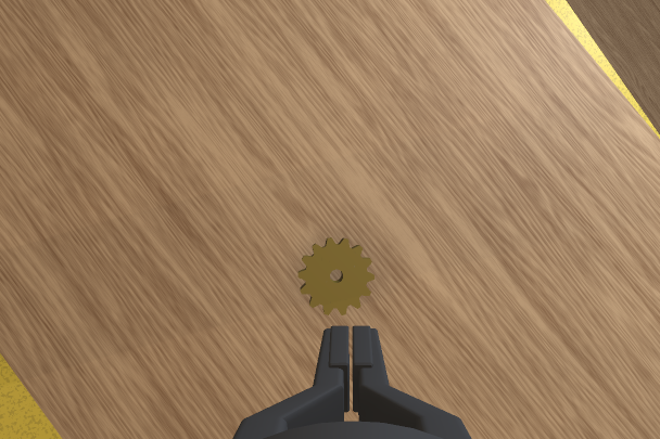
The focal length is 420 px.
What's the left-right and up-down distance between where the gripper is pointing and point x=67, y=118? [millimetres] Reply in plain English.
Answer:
Go 161 mm left and 51 mm up.
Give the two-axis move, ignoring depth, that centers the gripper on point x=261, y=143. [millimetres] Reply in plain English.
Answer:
The offset is 53 mm left and 35 mm up.
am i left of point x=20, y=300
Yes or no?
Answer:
no
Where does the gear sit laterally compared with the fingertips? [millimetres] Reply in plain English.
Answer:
It comes to 3 mm left.
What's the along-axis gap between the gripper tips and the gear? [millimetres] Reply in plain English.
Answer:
It's 83 mm.
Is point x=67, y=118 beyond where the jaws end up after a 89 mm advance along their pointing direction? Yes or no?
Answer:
yes
